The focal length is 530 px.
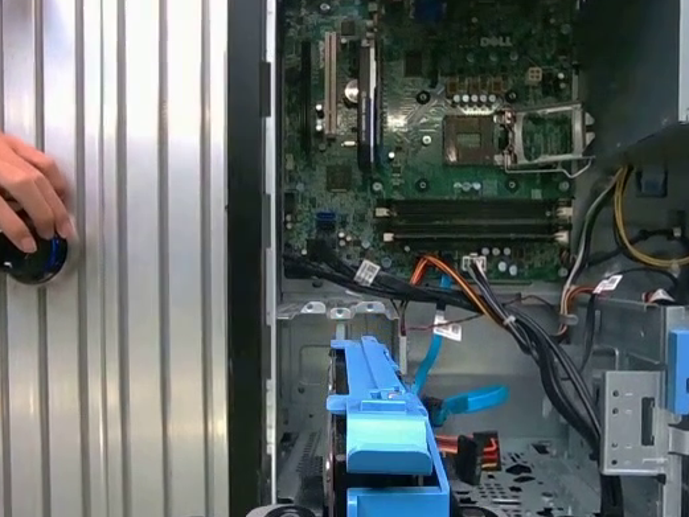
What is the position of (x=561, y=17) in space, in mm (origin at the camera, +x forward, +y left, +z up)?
(448, -182, 202)

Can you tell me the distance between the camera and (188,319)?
0.480 m

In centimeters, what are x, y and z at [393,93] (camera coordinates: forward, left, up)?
(45.5, -4.2, 14.1)

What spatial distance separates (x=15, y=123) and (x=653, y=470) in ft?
1.918

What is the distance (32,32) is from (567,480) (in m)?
0.608

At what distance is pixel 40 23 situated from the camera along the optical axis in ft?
1.628

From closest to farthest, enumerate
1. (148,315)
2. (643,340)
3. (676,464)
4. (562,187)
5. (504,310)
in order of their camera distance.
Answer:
1. (676,464)
2. (643,340)
3. (504,310)
4. (562,187)
5. (148,315)

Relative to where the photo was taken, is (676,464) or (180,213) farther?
(180,213)

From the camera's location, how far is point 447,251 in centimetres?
43.7

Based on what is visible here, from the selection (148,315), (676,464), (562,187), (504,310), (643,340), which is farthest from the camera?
(148,315)

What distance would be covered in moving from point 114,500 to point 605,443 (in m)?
0.428

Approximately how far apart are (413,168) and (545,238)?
0.125 m

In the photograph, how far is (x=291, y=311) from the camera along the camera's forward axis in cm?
31.7

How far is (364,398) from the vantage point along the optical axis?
0.136 meters

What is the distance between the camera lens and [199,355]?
1.571 feet

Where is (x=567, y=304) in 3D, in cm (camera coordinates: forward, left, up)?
(42.1, -18.0, -3.7)

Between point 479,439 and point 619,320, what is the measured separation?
0.141 m

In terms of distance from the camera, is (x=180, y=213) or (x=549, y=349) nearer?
(x=549, y=349)

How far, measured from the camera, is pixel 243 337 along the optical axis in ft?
0.979

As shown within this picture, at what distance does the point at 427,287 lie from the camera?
39.8 cm

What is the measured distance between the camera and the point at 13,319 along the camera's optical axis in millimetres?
488

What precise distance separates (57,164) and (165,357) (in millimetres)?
208

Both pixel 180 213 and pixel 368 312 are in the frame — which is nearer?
pixel 368 312
